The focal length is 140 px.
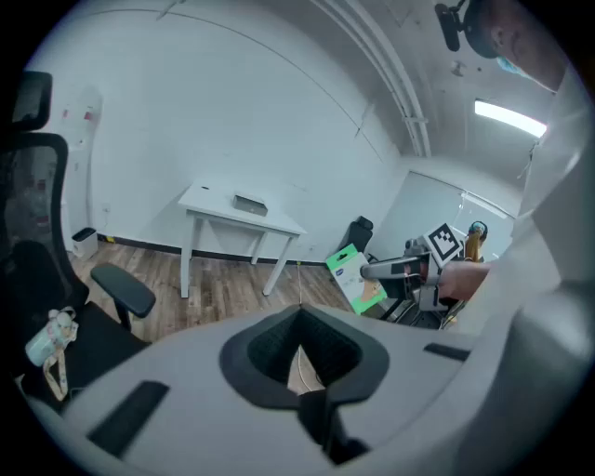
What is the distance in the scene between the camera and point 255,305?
3.752 feet

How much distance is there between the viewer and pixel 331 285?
2.049 m

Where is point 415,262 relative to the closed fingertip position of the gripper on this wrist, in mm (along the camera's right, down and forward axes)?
(201, -7, 96)

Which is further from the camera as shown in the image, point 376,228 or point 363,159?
point 376,228

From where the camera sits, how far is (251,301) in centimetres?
115.9

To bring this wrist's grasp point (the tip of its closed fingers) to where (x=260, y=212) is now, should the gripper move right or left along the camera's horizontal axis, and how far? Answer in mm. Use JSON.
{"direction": "left", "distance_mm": 263}

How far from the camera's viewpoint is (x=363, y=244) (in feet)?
7.725

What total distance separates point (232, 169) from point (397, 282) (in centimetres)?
132.2

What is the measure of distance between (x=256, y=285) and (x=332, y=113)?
1.989 m

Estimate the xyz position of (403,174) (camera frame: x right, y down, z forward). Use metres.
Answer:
(1.919, -1.143, 2.086)

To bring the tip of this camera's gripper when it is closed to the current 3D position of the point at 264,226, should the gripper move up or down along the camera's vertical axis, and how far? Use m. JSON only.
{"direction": "up", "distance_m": 0.118}

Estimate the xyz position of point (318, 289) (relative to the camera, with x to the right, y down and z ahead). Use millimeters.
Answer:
(277, 718, 1820)

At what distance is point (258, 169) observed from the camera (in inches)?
47.07

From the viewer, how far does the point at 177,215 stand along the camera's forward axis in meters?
1.007

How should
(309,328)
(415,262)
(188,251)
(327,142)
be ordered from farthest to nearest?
(327,142) > (188,251) > (415,262) > (309,328)

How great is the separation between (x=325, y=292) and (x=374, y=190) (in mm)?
1857

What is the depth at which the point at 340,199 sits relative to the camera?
1.894 meters

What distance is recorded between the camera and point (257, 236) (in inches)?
60.17

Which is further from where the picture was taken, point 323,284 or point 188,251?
point 323,284

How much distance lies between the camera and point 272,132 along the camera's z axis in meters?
1.068

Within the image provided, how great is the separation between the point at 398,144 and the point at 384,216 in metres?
1.354

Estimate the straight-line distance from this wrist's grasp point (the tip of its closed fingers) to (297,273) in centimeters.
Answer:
186.8

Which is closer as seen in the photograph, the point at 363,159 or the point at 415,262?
the point at 415,262

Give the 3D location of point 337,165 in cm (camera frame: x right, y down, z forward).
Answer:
(47.6, -87.6, 156.7)

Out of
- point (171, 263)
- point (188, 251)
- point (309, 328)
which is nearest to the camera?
point (309, 328)

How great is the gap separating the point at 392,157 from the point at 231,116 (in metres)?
2.530

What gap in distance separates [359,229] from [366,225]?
0.153 meters
